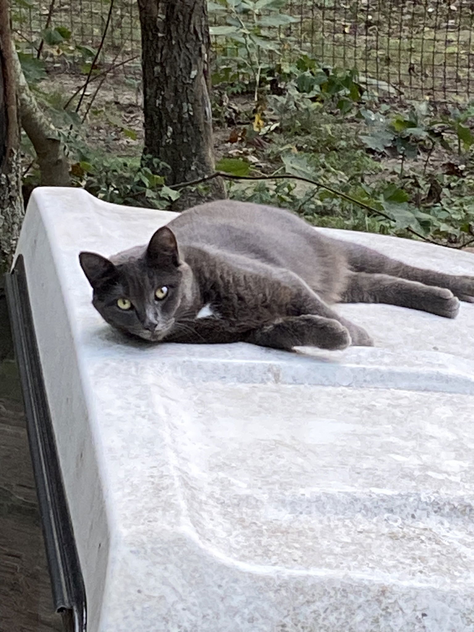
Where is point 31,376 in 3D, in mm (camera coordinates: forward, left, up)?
(1860, 413, -122)

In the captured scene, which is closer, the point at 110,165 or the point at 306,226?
the point at 306,226

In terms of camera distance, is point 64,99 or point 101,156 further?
point 64,99

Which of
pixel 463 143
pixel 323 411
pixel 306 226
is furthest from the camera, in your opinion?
pixel 463 143

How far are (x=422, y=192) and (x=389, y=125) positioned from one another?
1.35 ft

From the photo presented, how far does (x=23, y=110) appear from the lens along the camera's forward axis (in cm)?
378

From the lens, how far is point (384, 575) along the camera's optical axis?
3.67 feet

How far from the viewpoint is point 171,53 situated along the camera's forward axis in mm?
4000

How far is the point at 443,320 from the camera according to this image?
2314 millimetres

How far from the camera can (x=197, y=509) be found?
1218 millimetres

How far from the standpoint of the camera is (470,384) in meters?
1.75

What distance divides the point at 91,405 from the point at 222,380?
302 mm

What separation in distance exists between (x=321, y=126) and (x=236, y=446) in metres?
4.26

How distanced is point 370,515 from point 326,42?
18.8 ft

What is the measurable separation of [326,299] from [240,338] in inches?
20.8

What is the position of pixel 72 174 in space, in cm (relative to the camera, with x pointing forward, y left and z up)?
(458, 81, 70)

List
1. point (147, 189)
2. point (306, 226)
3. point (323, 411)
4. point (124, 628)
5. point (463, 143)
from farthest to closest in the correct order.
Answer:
point (463, 143) → point (147, 189) → point (306, 226) → point (323, 411) → point (124, 628)

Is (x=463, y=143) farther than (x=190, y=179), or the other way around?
(x=463, y=143)

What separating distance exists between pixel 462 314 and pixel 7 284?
1159mm

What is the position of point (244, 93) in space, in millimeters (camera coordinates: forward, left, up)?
(6383, -52, 1533)

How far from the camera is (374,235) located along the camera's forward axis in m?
2.97

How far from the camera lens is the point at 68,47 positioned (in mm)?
6344

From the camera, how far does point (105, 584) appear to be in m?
1.08
